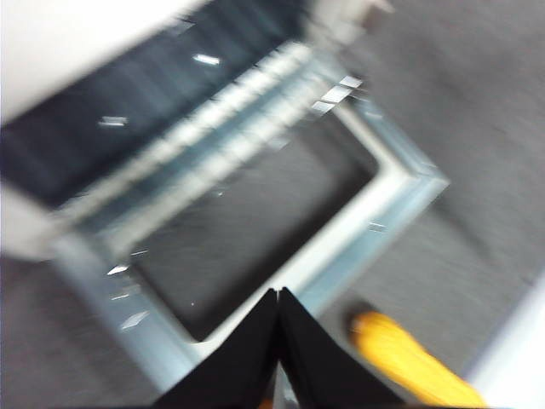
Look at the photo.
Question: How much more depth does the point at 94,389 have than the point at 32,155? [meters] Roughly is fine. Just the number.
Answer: 0.10

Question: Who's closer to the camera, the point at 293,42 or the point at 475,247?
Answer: point at 293,42

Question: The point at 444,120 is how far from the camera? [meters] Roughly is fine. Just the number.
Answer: 0.42

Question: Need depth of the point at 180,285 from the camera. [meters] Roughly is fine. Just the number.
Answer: 0.32

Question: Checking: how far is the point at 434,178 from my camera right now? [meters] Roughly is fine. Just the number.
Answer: 0.40

